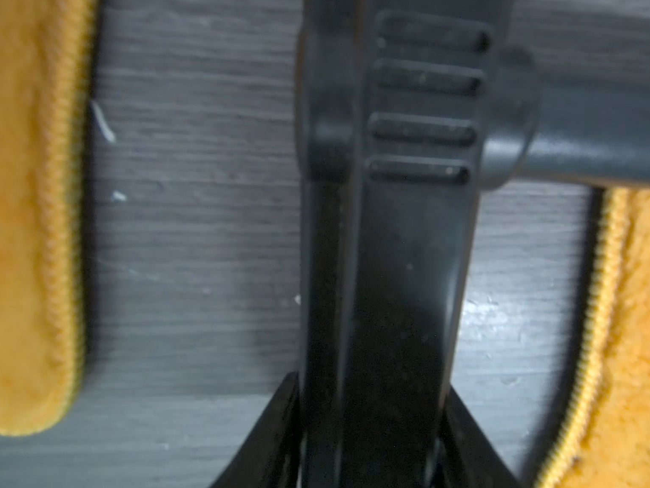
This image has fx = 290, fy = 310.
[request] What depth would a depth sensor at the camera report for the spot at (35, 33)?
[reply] 6.7 centimeters.
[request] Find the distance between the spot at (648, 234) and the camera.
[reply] 6.8 centimeters.
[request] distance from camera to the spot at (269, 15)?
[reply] 6.6 centimeters.
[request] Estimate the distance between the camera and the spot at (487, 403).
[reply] 9.9 centimeters.
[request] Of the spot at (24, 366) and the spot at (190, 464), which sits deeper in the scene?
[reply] The spot at (190, 464).
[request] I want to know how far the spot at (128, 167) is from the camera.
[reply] 7.9 centimeters.
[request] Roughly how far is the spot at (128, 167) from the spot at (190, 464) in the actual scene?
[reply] 9.6 centimeters.
